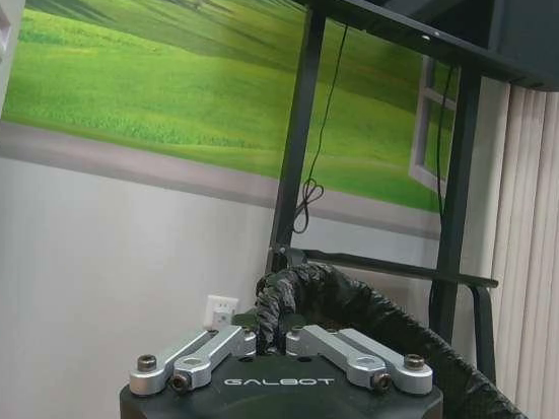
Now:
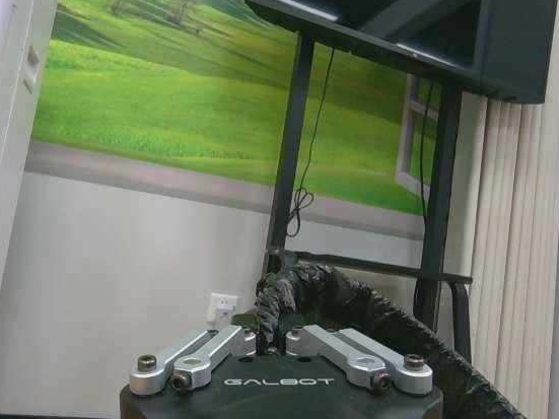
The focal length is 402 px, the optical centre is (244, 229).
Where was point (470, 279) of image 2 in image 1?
[492, 282]
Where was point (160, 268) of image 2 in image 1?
[152, 267]
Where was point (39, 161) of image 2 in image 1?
[14, 145]
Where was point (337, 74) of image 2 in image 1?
[348, 57]
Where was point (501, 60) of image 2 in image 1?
[529, 42]
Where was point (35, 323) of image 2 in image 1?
[10, 327]
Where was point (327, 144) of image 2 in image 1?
[337, 133]
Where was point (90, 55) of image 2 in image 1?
[76, 29]
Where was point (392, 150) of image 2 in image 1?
[406, 141]
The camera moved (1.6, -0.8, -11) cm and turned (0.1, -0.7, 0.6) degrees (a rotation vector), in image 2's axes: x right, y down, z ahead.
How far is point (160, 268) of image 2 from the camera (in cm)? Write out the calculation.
In image 1: (152, 267)
Lens distortion: small
With the camera's turn undone = (152, 267) rotated by (-0.1, 0.7, -0.6) degrees = (158, 269)
Shift in x = 158 - 160 = -2 px, too small to triangulate
Depth by eye ≈ 112.4 cm
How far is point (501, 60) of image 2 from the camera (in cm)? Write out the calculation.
In image 1: (529, 42)
Lens distortion: small
With the camera's turn undone = (529, 42) rotated by (-0.1, 0.7, -0.6) degrees = (534, 38)
Shift in x = 534 - 501 = 33 px
Pixels from centre = 534 - 244 = 290 px
Depth = (focal length × move right - pixels from centre × move ahead) / shift = (402 × 1.6 - 290 × (-11)) / 33 = (643.2 - (-3190)) / 33 = 3833.2 / 33 = 116.2 cm
